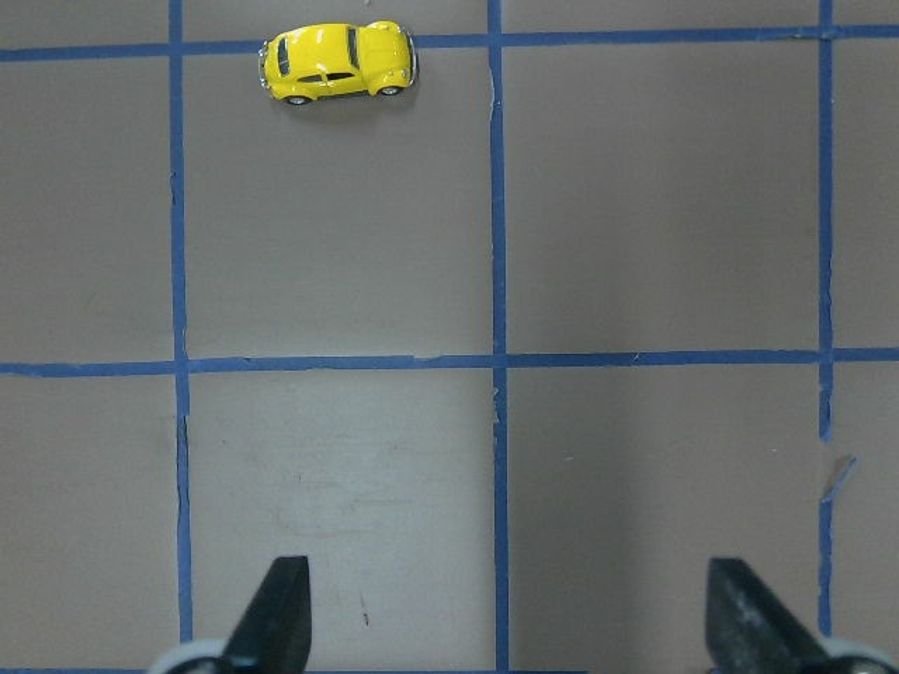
If a sideways scanning beam hits the blue tape grid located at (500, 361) after the yellow beetle car, is it travelling toward the right or left?
right

If the yellow beetle car and the blue tape grid were packed in a box in reverse order from how the photo shows them, which side would the blue tape grid be on, left or right?
left

Which of the yellow beetle car or the blue tape grid would a wiper moving downward from the image's top border reach sooner?
the yellow beetle car

